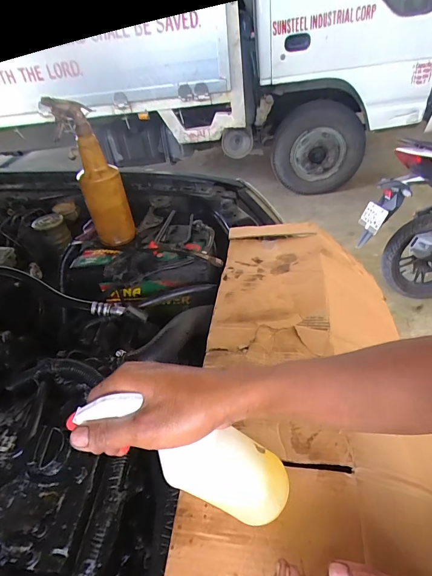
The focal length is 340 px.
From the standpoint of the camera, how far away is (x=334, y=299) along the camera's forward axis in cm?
62.8

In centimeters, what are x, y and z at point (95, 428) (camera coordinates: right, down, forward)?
(-9.7, 11.3, 27.4)

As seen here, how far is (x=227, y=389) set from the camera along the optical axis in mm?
270

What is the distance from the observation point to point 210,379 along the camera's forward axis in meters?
0.276

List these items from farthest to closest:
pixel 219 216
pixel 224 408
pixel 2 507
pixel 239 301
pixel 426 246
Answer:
pixel 426 246 → pixel 219 216 → pixel 239 301 → pixel 2 507 → pixel 224 408

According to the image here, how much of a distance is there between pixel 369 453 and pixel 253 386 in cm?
22.5

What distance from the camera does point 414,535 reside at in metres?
0.362

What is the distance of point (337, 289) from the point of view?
0.663m

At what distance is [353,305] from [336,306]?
8.2cm

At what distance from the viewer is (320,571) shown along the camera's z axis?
1.082 feet

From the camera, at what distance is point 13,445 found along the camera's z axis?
495 mm

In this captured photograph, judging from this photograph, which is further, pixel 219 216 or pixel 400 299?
pixel 400 299

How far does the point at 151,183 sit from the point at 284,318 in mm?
583

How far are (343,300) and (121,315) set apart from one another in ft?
1.371

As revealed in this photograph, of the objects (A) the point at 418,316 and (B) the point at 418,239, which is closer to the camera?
(B) the point at 418,239

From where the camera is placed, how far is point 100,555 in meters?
0.361

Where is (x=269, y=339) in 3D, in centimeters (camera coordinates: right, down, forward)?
(8.5, 8.2, 53.9)

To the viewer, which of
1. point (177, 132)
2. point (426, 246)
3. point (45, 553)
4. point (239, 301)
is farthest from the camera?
point (177, 132)

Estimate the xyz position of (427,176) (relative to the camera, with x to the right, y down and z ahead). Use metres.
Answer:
(1.128, -0.592, 1.806)

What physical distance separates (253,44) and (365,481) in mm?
1966

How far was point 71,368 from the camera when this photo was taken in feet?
1.830

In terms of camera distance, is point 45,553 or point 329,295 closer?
point 45,553

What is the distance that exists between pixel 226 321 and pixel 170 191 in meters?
0.509
